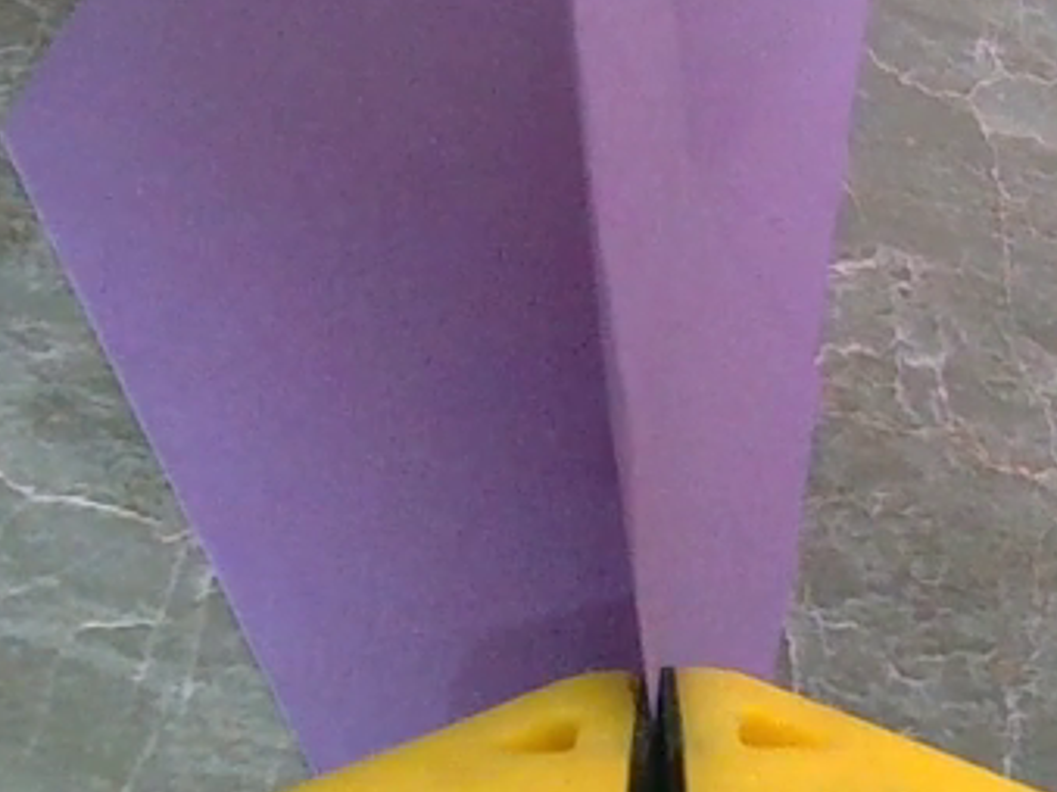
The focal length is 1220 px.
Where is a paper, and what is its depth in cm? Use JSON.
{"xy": [431, 138], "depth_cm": 14.7}
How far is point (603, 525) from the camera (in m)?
0.128
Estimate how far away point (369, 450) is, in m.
0.126
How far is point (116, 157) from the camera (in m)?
0.135
